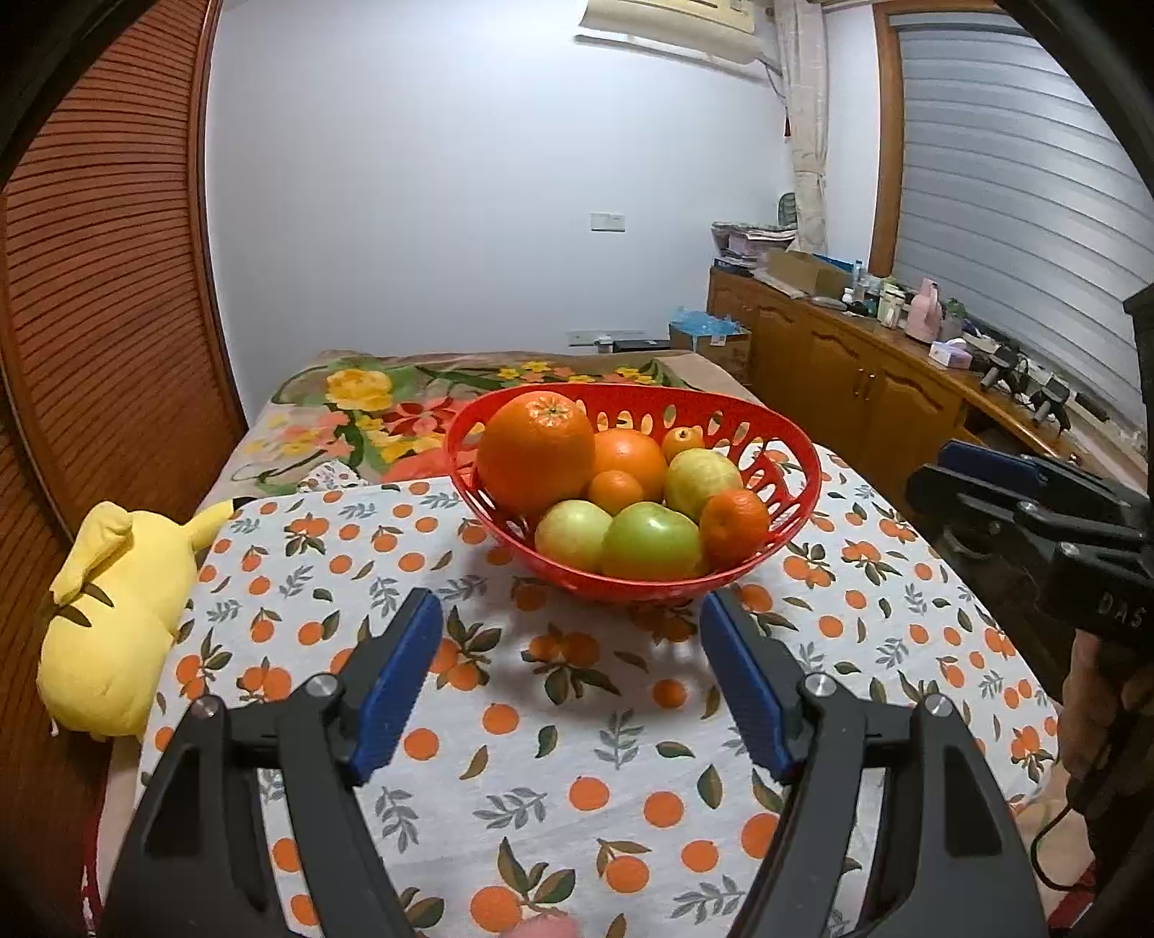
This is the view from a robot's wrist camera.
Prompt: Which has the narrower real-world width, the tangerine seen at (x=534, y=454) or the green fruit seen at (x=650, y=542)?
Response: green fruit

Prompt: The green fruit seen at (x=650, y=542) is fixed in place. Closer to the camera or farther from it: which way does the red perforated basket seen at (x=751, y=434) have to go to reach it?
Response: closer

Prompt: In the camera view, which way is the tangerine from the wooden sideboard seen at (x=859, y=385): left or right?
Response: left

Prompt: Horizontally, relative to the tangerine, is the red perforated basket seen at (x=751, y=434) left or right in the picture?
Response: right

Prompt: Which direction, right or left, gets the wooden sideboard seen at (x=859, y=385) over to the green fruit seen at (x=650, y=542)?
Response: left

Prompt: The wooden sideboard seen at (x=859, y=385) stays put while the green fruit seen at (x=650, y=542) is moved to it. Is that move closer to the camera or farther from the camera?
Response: farther

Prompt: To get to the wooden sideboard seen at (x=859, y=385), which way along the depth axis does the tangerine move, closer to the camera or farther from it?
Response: farther

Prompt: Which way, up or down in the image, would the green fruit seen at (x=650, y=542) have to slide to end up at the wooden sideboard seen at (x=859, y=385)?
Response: up

